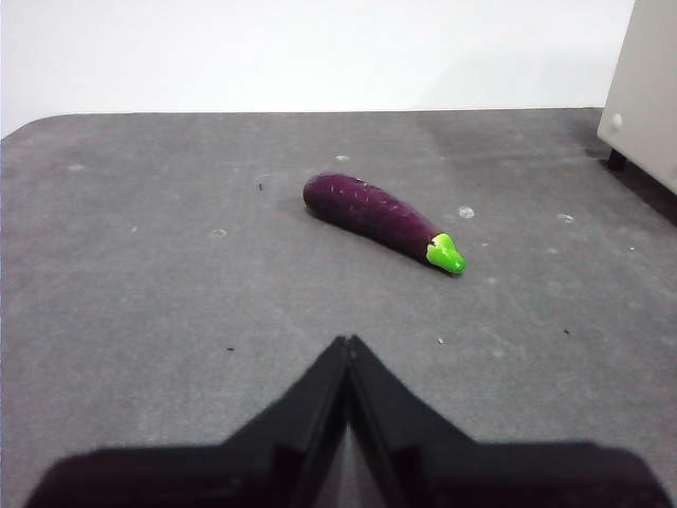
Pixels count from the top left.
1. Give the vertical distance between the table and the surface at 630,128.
Its height is 2.3 inches.
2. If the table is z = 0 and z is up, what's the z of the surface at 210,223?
Its height is 0.0 inches.
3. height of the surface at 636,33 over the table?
It's 5.6 inches up.
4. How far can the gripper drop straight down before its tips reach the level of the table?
The tips are 4.9 inches up.
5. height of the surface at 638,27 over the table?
Its height is 5.9 inches.
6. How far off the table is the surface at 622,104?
It's 2.9 inches up.
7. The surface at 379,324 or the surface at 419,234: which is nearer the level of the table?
It's the surface at 379,324.
